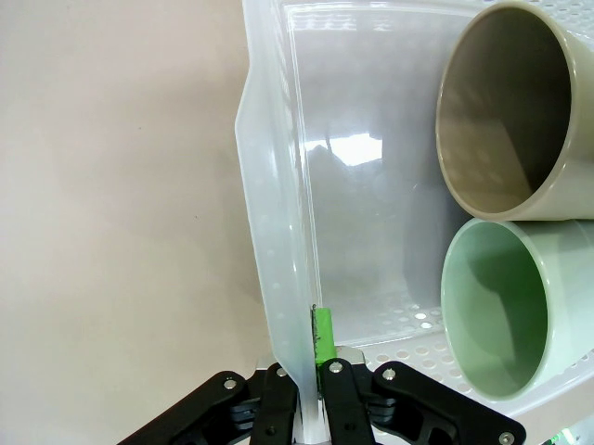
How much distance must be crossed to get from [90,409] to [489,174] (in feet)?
1.06

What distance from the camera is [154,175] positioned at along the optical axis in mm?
157

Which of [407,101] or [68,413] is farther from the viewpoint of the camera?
[68,413]

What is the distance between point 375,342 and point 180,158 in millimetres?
153

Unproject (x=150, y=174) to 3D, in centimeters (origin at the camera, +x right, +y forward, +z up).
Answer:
(-7.3, 15.7, 2.6)

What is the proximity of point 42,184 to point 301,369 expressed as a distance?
173mm

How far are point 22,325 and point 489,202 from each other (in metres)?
0.31

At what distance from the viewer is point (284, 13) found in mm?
137

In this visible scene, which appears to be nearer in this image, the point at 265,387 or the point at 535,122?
the point at 265,387

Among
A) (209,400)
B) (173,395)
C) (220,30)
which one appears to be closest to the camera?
(209,400)

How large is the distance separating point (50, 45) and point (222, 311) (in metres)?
0.18

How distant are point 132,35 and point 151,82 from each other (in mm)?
28

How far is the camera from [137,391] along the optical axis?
0.20 meters

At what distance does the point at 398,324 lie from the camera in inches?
7.57

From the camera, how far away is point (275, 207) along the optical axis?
8.5 centimetres

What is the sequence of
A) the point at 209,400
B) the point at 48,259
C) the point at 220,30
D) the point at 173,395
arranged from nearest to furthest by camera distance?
the point at 209,400 → the point at 220,30 → the point at 48,259 → the point at 173,395

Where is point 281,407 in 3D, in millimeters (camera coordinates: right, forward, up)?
(-4, 84, -50)

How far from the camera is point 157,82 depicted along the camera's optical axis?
14.2 cm

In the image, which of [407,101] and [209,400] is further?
[407,101]

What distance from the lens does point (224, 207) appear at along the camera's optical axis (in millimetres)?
163

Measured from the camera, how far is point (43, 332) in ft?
0.61

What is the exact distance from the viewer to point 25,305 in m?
0.18

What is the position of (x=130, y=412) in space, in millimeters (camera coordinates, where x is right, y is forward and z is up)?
(-128, 210, -143)
